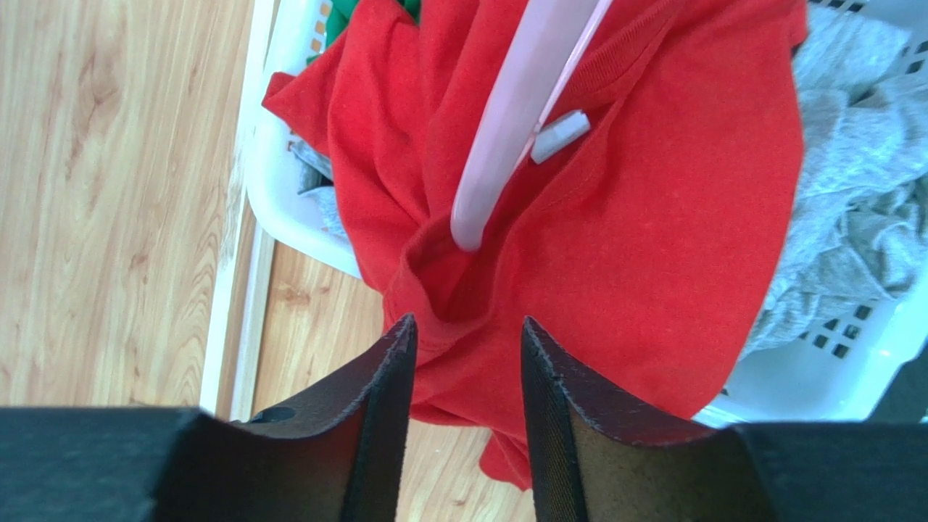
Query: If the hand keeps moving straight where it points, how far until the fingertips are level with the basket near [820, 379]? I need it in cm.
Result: 2.3
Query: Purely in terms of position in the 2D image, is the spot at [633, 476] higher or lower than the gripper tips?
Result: Lower
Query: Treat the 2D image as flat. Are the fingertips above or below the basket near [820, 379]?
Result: Above
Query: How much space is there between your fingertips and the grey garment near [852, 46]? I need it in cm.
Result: 22.6
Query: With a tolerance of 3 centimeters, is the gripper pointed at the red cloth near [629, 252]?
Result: No
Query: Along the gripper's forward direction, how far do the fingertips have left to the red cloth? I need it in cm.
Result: 4.7
